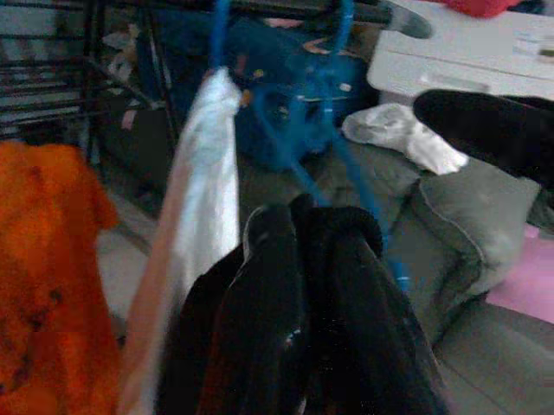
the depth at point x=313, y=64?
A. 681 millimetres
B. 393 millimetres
A

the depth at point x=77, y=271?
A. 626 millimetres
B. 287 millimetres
B

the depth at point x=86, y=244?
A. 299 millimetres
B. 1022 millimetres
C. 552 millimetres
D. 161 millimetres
A

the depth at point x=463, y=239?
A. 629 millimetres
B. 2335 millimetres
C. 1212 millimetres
A

